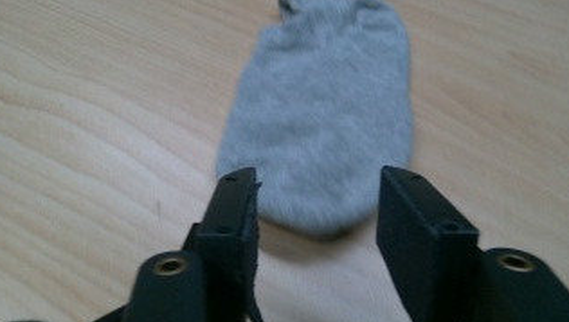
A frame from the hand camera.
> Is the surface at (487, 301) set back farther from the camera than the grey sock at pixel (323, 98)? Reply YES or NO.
NO
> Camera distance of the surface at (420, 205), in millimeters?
77 millimeters, roughly.
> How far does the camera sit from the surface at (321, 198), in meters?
Depth: 0.146 meters.
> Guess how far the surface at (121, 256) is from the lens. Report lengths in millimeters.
140 millimeters, roughly.
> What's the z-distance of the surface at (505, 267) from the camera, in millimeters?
It's 64 millimeters away.
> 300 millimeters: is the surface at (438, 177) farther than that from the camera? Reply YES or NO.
NO
